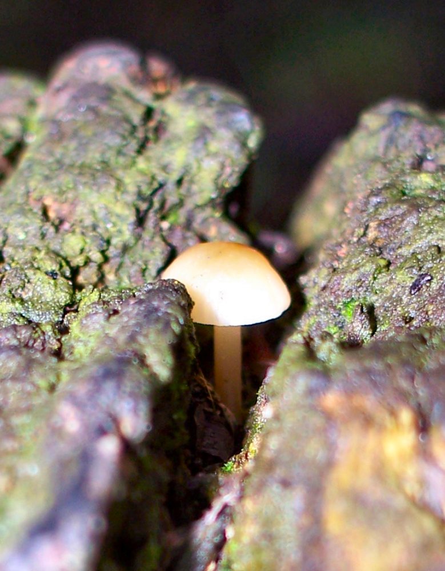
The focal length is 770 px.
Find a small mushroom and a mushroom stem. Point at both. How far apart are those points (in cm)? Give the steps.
Small mushroom: at (228, 302), depth: about 9.3 cm
Mushroom stem: at (228, 366), depth: about 10.0 cm
Gap across the image: about 0.8 cm
Depth gap = 10.0 - 9.3 = 0.7 cm
Total distance = sqrt(gap across the image^2 + depth gap^2) = sqrt(0.8^2 + 0.7^2) = 1.1 cm
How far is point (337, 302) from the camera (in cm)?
9.4
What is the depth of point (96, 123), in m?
0.11
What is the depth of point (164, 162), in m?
0.11
